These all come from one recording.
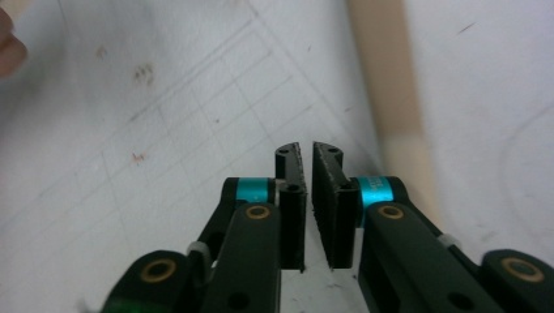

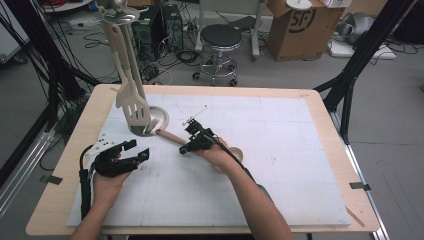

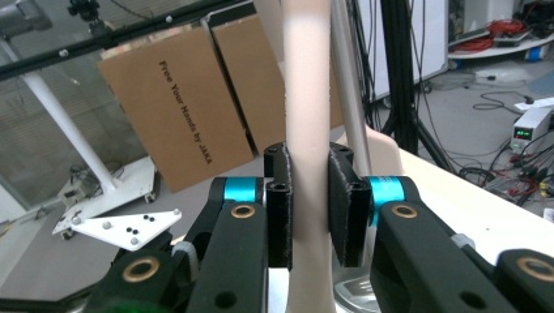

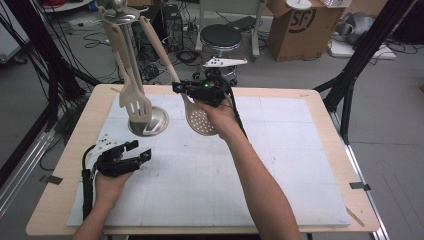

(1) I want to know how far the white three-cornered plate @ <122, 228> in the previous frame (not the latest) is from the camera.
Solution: Looks like 10.2 inches.
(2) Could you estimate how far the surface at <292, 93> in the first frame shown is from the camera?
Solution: Around 5.4 inches.
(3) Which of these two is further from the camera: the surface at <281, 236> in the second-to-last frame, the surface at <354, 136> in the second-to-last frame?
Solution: The surface at <354, 136> in the second-to-last frame is further away.
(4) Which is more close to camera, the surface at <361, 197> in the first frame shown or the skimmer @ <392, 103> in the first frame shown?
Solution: The surface at <361, 197> in the first frame shown is closer.
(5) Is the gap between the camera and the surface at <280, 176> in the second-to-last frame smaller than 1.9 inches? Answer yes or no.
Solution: No.
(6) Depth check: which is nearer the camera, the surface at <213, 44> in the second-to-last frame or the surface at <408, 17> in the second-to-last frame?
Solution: The surface at <408, 17> in the second-to-last frame is in front.
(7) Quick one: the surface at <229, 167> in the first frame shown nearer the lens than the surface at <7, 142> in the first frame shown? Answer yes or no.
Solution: Yes.
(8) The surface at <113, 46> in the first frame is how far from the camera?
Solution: Its depth is about 7.9 inches.
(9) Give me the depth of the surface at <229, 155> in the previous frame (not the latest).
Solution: About 77.0 inches.
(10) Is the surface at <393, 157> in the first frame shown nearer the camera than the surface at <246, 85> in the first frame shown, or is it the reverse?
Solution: It's the surface at <393, 157> in the first frame shown.
